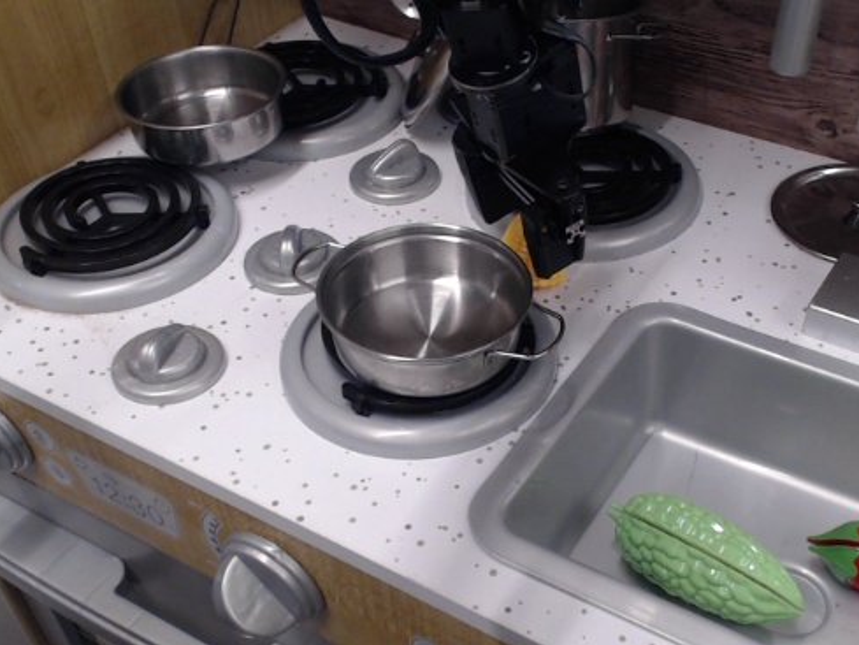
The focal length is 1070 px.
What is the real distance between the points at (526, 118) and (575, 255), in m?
0.08
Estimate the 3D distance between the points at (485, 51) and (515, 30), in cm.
1.5
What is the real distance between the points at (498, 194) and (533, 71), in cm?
10.7
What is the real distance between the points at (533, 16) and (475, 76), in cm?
3.6
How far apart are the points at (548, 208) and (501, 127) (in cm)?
4.2
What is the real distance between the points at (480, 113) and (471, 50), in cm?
3.6
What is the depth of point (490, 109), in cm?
46.7
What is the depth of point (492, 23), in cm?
43.6
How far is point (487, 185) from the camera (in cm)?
55.1
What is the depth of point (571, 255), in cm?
53.3
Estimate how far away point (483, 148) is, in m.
0.50
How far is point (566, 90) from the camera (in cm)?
48.1
